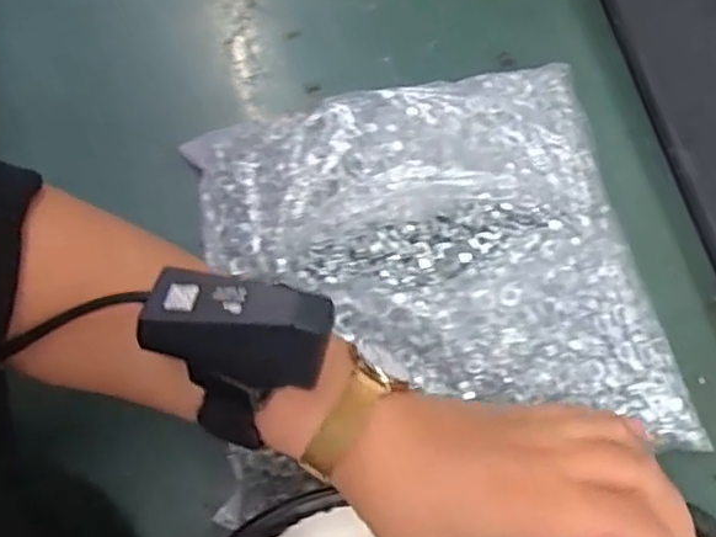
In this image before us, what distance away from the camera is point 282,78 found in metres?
0.52

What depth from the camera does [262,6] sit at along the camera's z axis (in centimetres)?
53.7

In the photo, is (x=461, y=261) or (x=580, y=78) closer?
(x=461, y=261)

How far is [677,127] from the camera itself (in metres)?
0.48

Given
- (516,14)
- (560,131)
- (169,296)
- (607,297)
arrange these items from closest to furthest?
(169,296)
(607,297)
(560,131)
(516,14)

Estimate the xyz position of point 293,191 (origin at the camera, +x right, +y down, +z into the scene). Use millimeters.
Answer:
(-39, -46, 450)

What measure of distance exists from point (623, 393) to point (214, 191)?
0.27 meters

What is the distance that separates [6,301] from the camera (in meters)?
0.31

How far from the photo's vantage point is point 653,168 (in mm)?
469

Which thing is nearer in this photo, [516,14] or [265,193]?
[265,193]

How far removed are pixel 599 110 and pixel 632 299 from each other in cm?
13.5

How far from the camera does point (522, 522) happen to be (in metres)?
0.29

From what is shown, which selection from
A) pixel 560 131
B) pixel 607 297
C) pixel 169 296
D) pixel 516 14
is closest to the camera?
pixel 169 296

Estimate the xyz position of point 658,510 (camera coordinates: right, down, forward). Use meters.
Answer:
(0.120, 0.096, 0.300)

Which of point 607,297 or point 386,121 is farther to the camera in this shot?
point 386,121

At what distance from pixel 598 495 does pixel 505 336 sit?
120 millimetres

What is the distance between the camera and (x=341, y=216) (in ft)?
1.42

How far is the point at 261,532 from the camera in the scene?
344 millimetres

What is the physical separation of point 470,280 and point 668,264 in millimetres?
129

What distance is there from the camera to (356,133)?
463 mm

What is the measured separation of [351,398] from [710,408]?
9.28 inches

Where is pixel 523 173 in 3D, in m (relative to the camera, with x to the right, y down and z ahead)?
(0.099, -0.057, 0.447)

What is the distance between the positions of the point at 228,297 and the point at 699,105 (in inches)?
14.01
